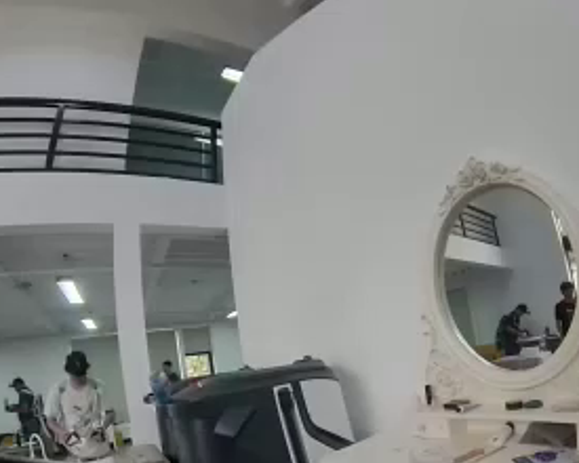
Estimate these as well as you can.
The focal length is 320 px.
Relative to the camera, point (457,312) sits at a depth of 36.2 in.
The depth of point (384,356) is 45.1 in.
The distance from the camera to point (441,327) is 36.7 in.
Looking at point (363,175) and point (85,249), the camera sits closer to point (363,175).
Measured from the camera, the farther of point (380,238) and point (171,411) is point (380,238).
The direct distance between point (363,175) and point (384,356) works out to 30.7 in.
